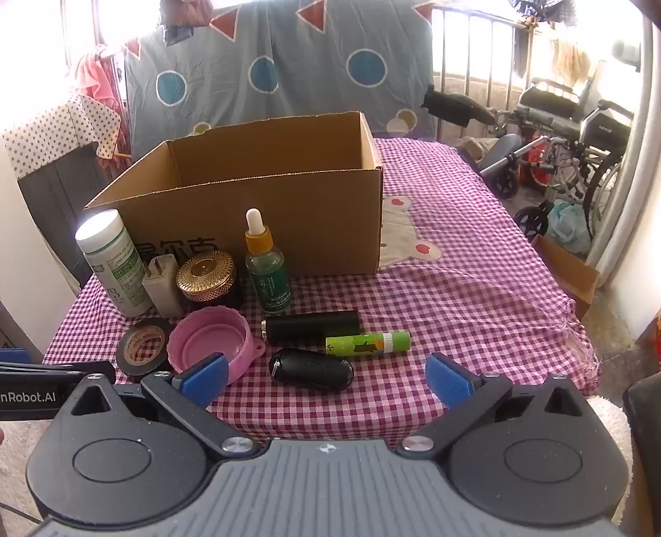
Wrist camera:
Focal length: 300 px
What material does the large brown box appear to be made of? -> The large brown box appears to be made of cardboard.
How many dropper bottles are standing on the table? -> There is one dropper bottle on the table.
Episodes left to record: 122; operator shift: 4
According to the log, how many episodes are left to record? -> 122 episodes
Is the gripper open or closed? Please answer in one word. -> Open
Say the depth of the point at 471,77. Answer in inches. Round it. -> 51
How far into the scene is the black cylinder @ 312,326, counting from the camera in inches? Round it. -> 9
